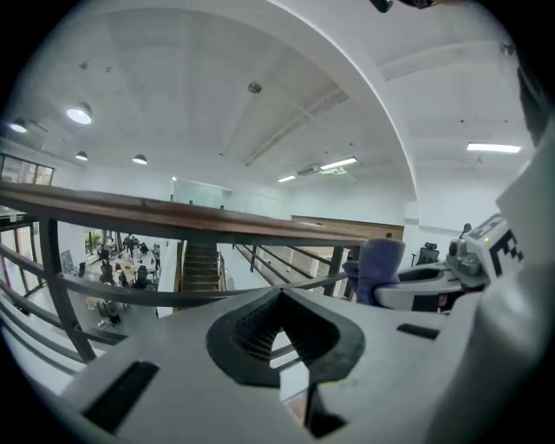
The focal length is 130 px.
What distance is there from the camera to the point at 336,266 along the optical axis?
32.65 inches

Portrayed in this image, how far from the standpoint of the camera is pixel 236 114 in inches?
120.26

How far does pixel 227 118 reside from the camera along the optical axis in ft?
10.464

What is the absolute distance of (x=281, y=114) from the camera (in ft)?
9.685

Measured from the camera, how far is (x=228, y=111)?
2.909 metres

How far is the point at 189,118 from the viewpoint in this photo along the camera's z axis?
300.7 centimetres

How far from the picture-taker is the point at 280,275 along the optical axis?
4.434 feet
